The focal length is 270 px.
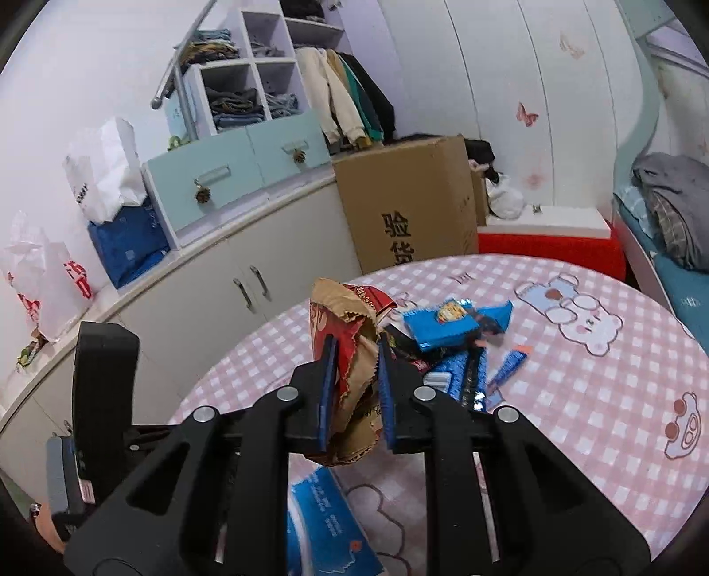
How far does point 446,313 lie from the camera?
219mm

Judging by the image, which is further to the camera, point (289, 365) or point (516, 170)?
point (516, 170)

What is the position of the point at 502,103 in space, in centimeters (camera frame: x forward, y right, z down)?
(105.2, 75.2, -86.6)

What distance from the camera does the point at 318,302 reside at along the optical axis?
0.143m

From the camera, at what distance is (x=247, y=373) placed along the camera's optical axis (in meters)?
0.274

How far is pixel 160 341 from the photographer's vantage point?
1.855 feet

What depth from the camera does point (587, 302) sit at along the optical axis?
211 millimetres

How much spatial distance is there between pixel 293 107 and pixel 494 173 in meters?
0.993

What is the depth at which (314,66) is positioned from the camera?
3.141 feet

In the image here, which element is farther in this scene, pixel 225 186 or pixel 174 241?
pixel 225 186

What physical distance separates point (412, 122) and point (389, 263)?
0.843m

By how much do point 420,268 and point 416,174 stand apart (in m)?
0.575

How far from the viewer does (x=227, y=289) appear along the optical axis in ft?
2.396

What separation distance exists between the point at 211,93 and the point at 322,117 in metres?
0.498

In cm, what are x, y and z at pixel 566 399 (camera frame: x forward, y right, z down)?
(14.4, 15.8, 9.5)

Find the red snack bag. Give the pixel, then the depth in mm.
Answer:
(354,354), 105 mm

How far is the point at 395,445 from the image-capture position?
6.5cm

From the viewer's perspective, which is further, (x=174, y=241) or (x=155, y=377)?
(x=174, y=241)

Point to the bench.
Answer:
(598, 398)

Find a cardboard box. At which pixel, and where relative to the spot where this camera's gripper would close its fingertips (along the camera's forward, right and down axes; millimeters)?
(409, 204), offset (784, 184, -274)
